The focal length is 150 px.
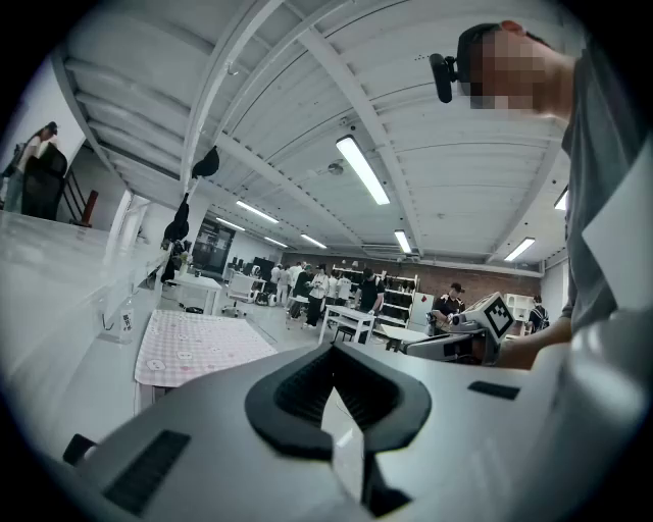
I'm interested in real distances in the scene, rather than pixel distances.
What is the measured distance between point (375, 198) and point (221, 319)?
2.321 metres

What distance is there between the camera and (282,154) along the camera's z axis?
2.106 m

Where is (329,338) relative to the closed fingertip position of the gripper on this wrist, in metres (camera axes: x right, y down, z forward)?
(0.015, 1.589, 3.006)

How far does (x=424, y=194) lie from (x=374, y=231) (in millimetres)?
1919

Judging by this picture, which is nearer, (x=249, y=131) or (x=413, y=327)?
(x=249, y=131)

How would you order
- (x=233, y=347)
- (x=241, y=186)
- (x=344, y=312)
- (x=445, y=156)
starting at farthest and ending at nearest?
(x=241, y=186) → (x=344, y=312) → (x=445, y=156) → (x=233, y=347)

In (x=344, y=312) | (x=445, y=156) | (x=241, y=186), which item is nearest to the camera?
(x=445, y=156)

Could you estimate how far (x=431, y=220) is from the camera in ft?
8.890

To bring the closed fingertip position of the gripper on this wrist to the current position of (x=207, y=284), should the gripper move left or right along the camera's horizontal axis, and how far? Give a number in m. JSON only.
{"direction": "left", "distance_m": 1.521}

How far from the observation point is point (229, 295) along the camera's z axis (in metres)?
2.725

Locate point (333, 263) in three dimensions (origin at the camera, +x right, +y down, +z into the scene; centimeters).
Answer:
(17.2, 2.5, 513.2)

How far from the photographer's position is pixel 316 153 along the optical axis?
1.983m

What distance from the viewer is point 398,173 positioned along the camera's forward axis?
1.805 metres

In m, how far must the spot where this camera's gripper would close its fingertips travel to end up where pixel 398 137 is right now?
2.140

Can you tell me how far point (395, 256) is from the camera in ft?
14.569

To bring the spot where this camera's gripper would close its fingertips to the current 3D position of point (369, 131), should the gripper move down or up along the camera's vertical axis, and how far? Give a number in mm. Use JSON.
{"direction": "up", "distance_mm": 1409}

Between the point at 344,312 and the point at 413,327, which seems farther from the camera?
the point at 413,327

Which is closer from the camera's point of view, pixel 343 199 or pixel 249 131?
pixel 249 131

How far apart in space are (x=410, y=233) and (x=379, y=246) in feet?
3.541

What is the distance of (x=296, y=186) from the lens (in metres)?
2.832

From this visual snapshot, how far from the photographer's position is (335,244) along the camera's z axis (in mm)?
5001

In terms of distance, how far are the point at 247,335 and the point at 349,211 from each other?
10.267 ft

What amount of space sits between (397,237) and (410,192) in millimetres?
1100

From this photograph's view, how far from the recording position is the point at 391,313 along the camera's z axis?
4.033 m

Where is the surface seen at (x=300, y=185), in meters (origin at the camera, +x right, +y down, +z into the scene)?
(-0.545, -1.548, 2.844)

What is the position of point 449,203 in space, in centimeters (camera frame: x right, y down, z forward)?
(202.0, -99.3, 208.5)

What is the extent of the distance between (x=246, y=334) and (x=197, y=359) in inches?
17.44
